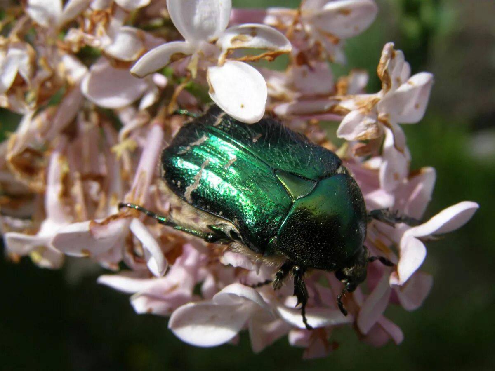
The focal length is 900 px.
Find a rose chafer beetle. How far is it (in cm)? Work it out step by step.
Position in the image: (270, 198)
Endpoints: (171, 143), (391, 264)
Size in the image = sqrt((391 - 171)**2 + (264 - 143)**2) = 251 px
Physical size ~ 1.7 cm
Distance from the camera = focal length * physical size / size in the image = 900 * 1.7 / 251 = 6.1 cm
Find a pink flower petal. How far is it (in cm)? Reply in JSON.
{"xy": [208, 322], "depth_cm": 6.5}
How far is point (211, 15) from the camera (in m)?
0.06
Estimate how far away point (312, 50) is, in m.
0.07
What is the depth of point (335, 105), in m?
0.07
